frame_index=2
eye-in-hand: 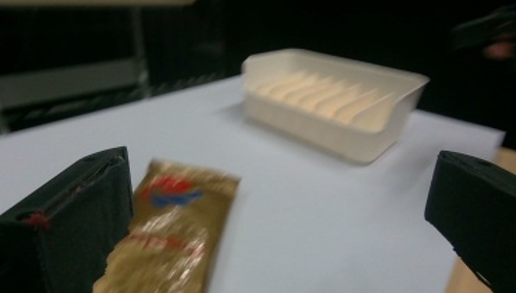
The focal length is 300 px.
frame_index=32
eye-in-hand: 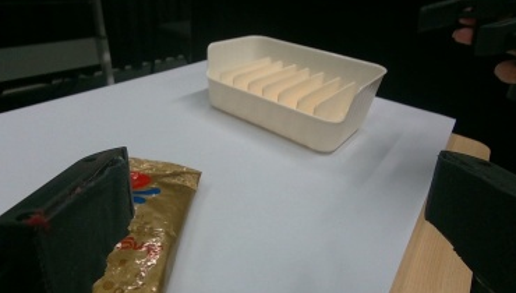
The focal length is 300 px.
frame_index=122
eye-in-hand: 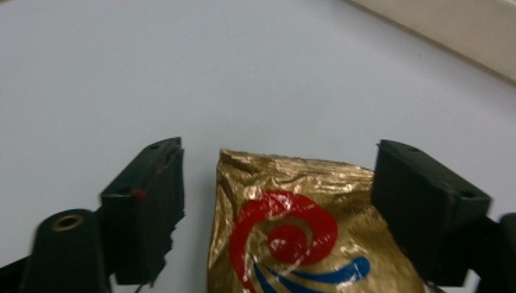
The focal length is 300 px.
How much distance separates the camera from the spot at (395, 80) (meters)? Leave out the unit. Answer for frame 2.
0.436
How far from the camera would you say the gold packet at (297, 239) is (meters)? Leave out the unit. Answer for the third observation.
0.124
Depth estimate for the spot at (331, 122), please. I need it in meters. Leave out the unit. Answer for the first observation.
0.375
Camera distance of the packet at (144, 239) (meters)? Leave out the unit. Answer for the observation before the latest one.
0.219
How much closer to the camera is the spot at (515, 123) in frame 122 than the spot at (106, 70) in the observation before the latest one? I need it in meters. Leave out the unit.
1.512
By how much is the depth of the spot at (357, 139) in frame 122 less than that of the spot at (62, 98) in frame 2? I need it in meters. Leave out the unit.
1.392
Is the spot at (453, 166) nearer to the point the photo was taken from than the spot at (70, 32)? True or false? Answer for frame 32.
true
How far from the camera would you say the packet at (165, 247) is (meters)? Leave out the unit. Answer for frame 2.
0.215
